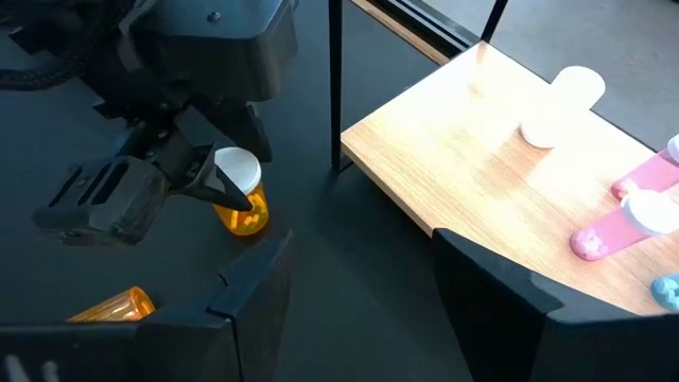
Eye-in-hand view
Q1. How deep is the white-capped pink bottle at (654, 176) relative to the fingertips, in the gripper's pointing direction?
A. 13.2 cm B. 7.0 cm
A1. A

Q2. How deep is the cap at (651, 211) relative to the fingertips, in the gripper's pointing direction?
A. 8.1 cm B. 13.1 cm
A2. A

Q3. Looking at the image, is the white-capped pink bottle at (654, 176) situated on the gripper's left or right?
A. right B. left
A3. A

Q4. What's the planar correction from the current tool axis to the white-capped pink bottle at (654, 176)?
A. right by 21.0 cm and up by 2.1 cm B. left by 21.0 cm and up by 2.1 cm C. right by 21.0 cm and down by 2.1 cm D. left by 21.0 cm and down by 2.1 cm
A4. C

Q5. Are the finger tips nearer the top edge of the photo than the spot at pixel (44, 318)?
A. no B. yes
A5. B

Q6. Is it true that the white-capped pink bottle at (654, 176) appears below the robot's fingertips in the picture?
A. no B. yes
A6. A

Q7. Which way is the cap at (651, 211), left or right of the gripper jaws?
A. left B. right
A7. B

